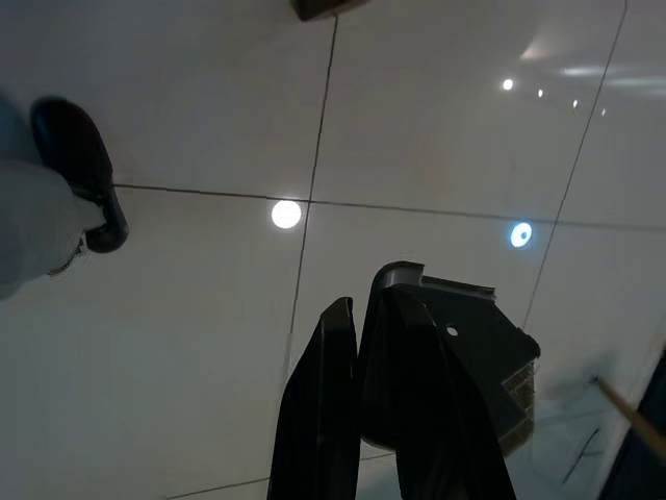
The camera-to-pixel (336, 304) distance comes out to 0.099 meters.
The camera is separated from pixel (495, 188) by 0.841 meters.
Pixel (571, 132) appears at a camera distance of 0.876 meters.
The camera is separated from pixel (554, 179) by 0.892 meters.
